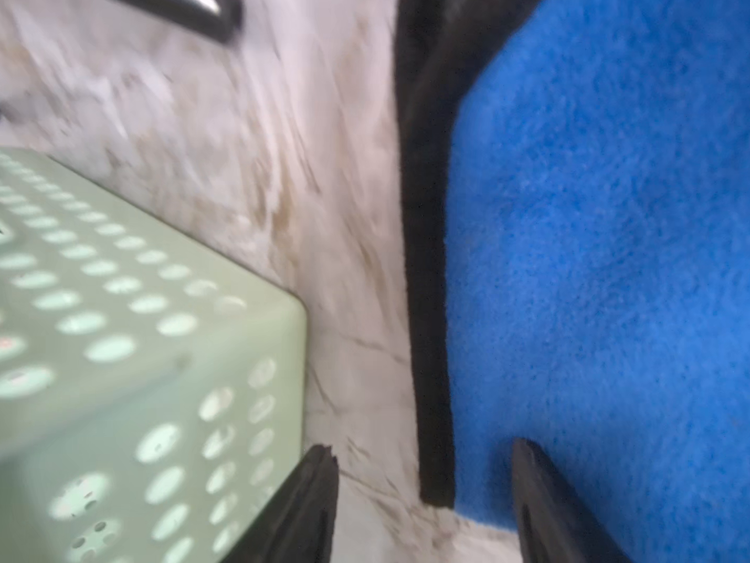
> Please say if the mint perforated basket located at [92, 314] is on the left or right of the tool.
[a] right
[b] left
[b]
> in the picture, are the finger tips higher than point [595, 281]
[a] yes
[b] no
[b]
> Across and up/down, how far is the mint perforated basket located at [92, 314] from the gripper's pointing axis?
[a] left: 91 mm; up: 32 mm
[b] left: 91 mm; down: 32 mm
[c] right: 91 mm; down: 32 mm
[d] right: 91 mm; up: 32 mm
[a]
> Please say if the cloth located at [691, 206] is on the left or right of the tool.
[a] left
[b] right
[b]
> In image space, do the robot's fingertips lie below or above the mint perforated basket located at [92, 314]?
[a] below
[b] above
[a]
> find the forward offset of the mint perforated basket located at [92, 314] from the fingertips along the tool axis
17 mm
